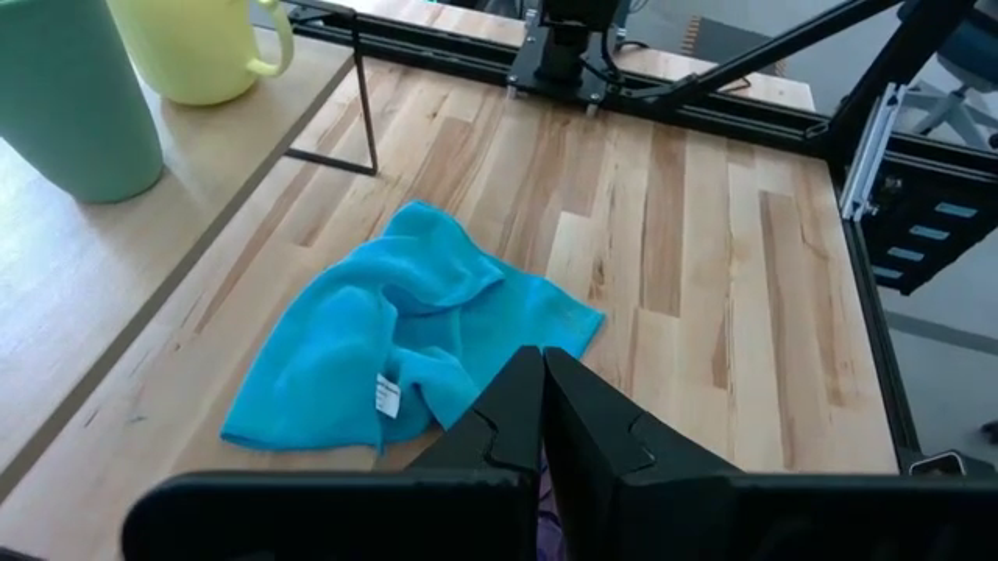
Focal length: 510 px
Input: Which half of a non-mirrored copy of this photo contains the mug at pixel (189, 38), right or left?
Output: Left.
Input: If this image were rotated 180 degrees, which side of the gripper would the mug at pixel (189, 38) be on, left or right?
Output: Right.
